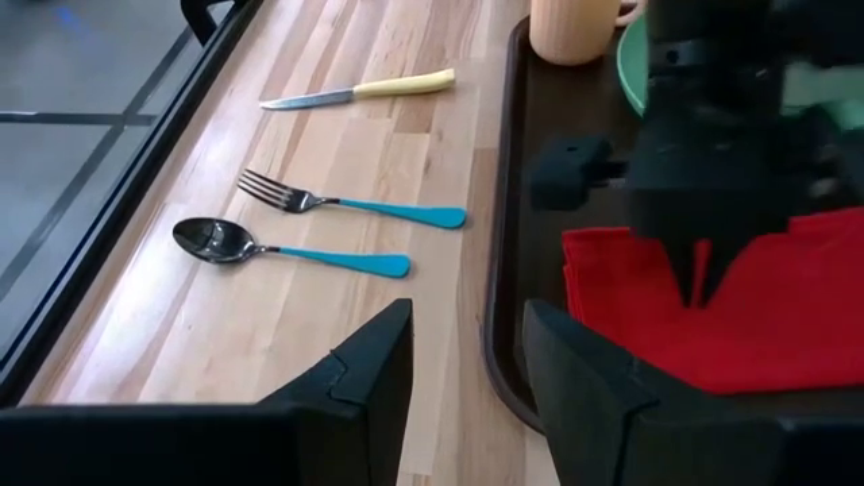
Moving the fork near 292,200 the least distance sideways to touch a side border, which border, right or left, would it touch?
left
Would tapping the fork near 292,200 from the left move it closer to the middle of the image?
yes
